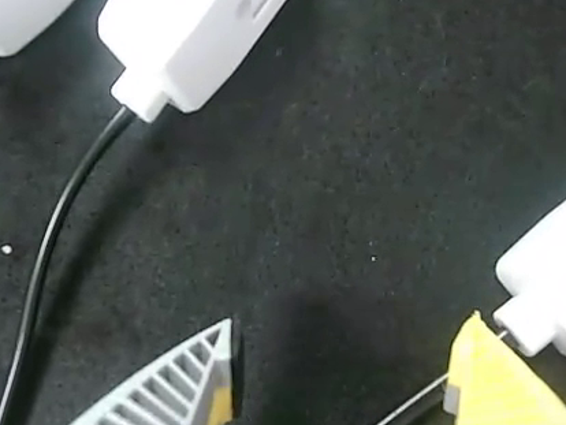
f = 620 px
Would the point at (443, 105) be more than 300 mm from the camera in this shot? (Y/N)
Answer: N.
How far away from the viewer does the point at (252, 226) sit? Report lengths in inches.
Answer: 5.8 in from the camera.
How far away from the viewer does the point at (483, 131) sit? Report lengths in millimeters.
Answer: Looks like 150 mm.
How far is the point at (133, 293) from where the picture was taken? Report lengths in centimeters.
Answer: 14.6 cm or so.
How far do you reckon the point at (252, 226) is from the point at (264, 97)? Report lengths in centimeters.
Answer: Looks like 3.1 cm.
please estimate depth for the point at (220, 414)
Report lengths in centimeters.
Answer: I'd say 11.0 cm.
